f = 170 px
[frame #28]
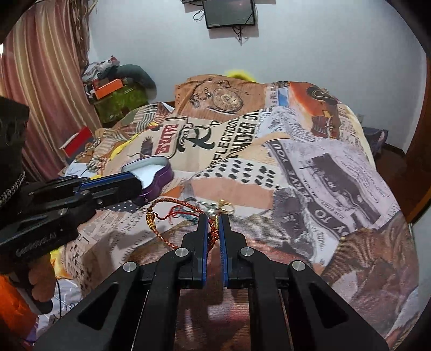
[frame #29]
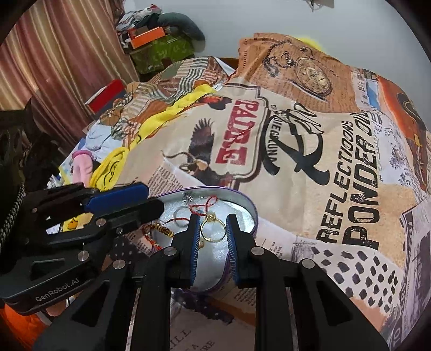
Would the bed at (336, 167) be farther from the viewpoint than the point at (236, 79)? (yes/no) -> no
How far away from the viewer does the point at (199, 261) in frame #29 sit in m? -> ~0.125 metres
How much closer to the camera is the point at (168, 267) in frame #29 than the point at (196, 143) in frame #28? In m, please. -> 0.291 metres
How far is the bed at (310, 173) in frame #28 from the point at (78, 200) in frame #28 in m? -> ~0.300 metres
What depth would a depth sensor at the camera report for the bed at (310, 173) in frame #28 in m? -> ~0.243 metres
